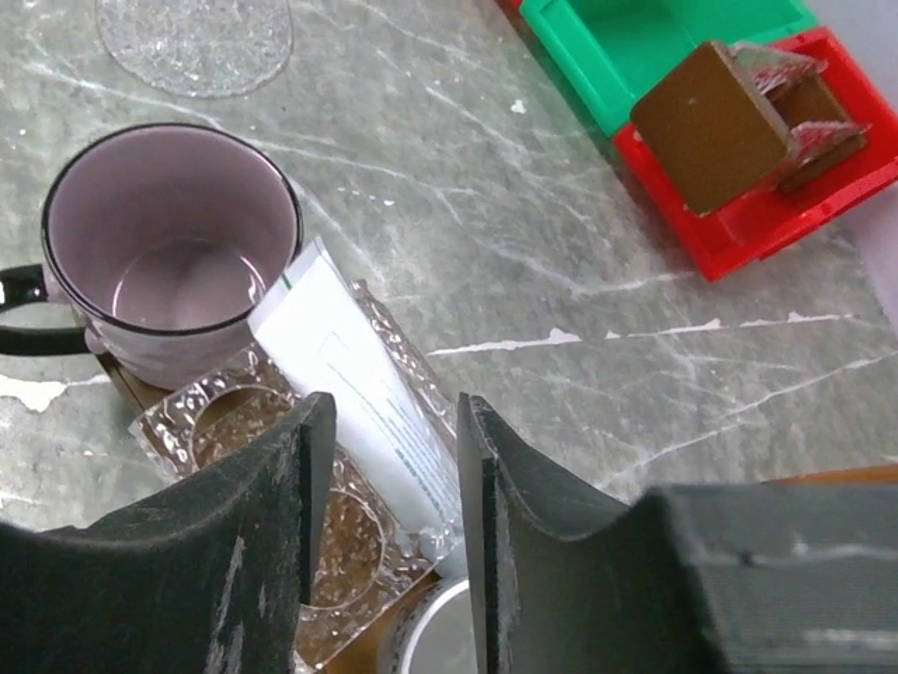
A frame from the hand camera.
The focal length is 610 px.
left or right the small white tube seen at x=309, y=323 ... left
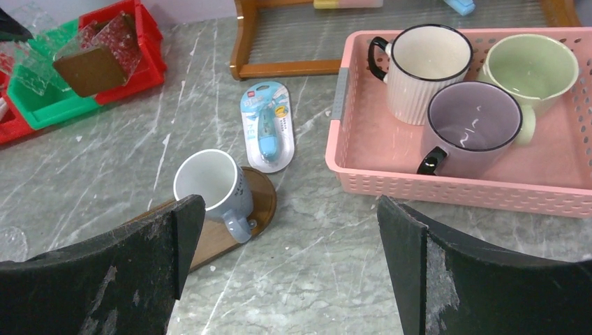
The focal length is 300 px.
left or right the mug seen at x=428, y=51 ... right
